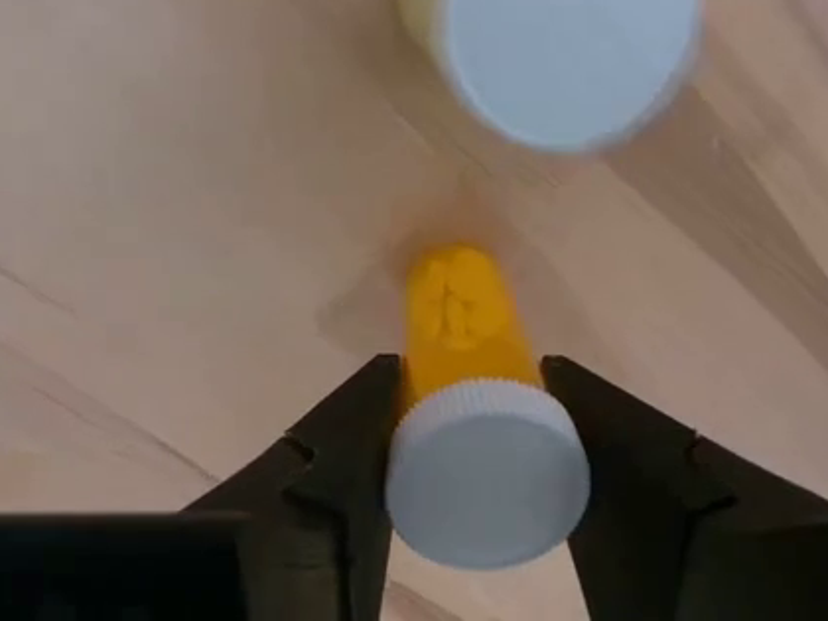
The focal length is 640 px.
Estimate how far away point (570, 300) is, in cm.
14.5
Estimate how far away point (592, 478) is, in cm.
8.2
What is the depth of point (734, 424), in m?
0.166
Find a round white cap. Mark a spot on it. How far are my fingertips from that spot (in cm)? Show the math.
Where the fingertips would meet: at (478, 379), depth ~ 10.9 cm
Round white cap: at (489, 462), depth ~ 7.4 cm
Ahead = object depth - fingertip depth = 7.4 - 10.9 = -3.5 cm
Right of the fingertips ~ -0.2 cm
Down from the fingertips ~ 0.4 cm
Distance = sqrt(ahead**2 + right**2 + down**2) = sqrt((-3.5)**2 + (-0.2)**2 + 0.4**2) = 3.5 cm
